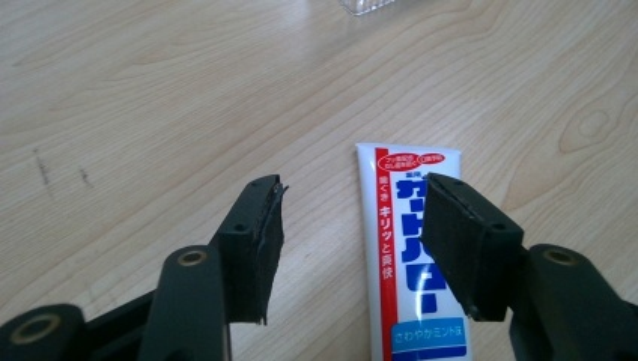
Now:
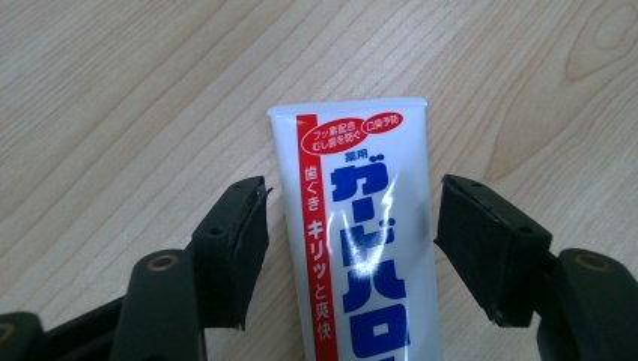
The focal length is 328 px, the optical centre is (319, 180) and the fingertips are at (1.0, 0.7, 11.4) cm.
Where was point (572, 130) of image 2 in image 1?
[566, 184]
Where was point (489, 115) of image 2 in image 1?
[505, 167]
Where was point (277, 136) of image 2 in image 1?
[361, 158]
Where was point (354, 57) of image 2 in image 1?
[413, 121]
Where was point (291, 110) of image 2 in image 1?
[371, 145]
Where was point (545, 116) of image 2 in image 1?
[545, 173]
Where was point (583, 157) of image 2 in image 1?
[575, 203]
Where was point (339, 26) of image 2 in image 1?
[404, 102]
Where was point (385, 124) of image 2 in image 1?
[433, 159]
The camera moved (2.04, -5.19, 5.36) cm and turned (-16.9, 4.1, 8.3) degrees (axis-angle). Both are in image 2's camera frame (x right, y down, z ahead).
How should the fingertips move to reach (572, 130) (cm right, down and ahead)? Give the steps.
In image 1: (566, 184)
Lens distortion: small
With the camera's turn undone = (566, 184) rotated by (16.9, -4.1, -8.3) degrees = (534, 52)
Shift in y = 52 - 130 = -78 px
Pixels from centre = 52 - 180 = -128 px
Depth = (focal length * move down - pixels from centre * move ahead) / shift = (328 * (-5.19) - (-128) * 5.36) / (-78) = (-1702.32 - (-686.08)) / (-78) = -1016.24 / (-78) = 13.0 cm
Right of the camera ≈ 10.2 cm
Down from the camera ≈ -2.0 cm
From the fingertips = (right, down, depth) - fingertips = (10.2, -2.0, 13.0) - (1.0, 0.7, 11.4) = (9.2, -2.7, 1.6) cm
Between the fingers? no
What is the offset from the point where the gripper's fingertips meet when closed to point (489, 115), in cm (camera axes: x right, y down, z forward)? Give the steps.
In image 1: (505, 167)
Lens distortion: small
With the camera's turn undone = (505, 167) rotated by (16.9, -4.1, -8.3) degrees = (476, 42)
Shift in y = 42 - 115 = -73 px
Pixels from centre = 42 - 180 = -138 px
Depth = (focal length * move down - pixels from centre * move ahead) / shift = (328 * (-5.19) - (-138) * 5.36) / (-73) = (-1702.32 - (-739.68)) / (-73) = -962.64 / (-73) = 13.2 cm
Right of the camera = (x - centre x) * depth / focal length = (489 - 319) * 13.2 / 328 = 6.8 cm
Down from the camera = (y - centre y) * depth / focal length = (115 - 180) * 13.2 / 328 = -2.6 cm
From the fingertips = (right, down, depth) - fingertips = (6.8, -2.6, 13.2) - (1.0, 0.7, 11.4) = (5.8, -3.3, 1.8) cm
Between the fingers? no
